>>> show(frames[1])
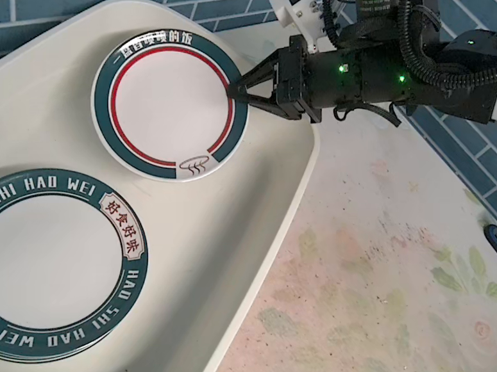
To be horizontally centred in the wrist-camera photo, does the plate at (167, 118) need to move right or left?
right
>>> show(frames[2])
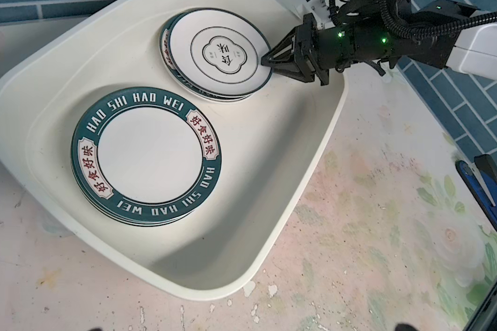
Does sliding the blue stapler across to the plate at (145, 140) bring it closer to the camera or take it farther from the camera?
closer
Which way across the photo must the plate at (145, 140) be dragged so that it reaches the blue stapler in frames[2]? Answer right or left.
right
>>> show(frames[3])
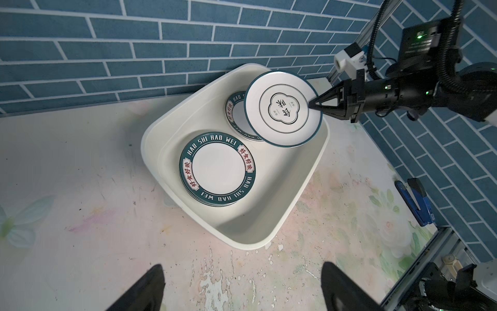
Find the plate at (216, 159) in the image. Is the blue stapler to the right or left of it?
right
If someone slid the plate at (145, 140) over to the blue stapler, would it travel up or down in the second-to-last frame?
down
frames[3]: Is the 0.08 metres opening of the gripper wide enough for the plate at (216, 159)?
no
